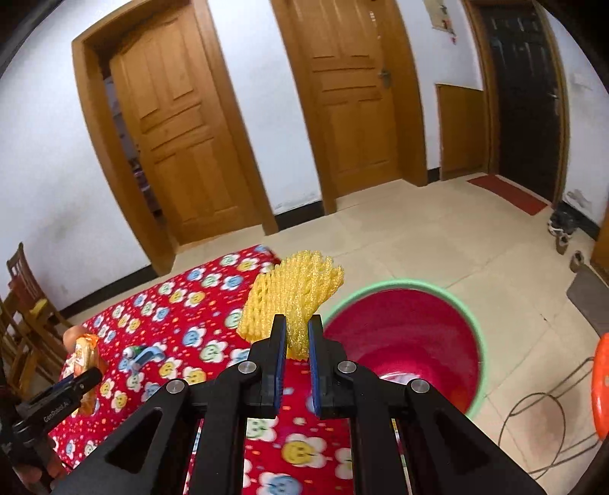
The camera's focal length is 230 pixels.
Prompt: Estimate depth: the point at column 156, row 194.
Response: about 1.569 m

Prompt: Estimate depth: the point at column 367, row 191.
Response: about 1.834 m

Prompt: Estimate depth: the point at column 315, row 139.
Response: about 1.351 m

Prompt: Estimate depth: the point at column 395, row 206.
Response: about 1.554 m

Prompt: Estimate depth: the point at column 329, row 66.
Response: about 1.241 m

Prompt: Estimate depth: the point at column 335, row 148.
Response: about 1.621 m

